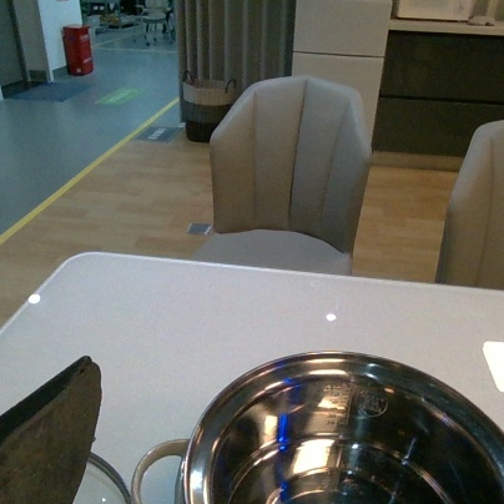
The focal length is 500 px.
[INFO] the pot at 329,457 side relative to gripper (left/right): right
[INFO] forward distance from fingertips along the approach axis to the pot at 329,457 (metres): 0.220
